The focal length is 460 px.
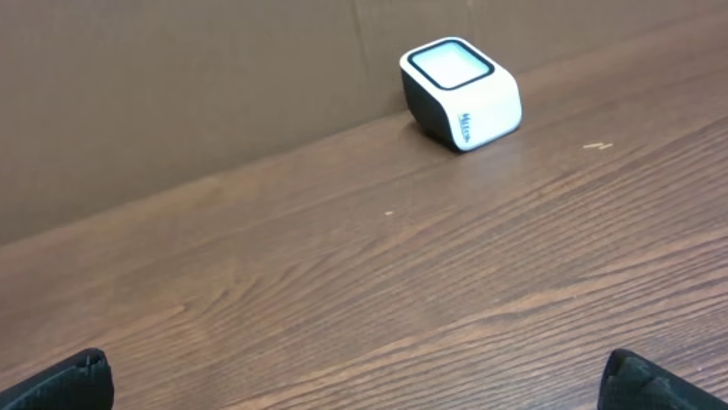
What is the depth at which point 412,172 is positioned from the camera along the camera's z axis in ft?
1.622

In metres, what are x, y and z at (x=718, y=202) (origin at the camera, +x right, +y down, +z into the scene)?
(0.264, -0.001, 0.351)

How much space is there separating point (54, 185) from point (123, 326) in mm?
320

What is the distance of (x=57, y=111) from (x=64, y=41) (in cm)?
8.7

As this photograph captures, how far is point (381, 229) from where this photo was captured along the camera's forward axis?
42.3 centimetres

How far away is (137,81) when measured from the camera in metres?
0.560

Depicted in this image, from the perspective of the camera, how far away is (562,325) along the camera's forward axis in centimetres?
29.3

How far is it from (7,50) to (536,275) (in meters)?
0.608

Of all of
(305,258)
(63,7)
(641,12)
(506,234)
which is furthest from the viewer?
(641,12)

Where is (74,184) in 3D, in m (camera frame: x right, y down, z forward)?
(-0.388, -0.028, 0.604)

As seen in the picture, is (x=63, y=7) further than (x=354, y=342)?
Yes

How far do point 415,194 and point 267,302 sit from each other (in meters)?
0.178

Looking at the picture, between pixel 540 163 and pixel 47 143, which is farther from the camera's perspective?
pixel 47 143

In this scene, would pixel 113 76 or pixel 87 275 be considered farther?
pixel 113 76

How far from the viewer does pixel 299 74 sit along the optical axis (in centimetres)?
59.5

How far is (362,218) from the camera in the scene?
17.54 inches

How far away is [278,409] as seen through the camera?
0.942ft

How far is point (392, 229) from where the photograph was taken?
419mm

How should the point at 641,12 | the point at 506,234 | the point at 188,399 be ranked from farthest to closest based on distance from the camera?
1. the point at 641,12
2. the point at 506,234
3. the point at 188,399

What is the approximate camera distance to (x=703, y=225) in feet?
1.102

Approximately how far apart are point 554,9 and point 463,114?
26.9 centimetres

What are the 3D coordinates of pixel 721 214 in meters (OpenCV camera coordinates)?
(0.259, 0.007, 0.341)

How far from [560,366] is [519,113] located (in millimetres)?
315
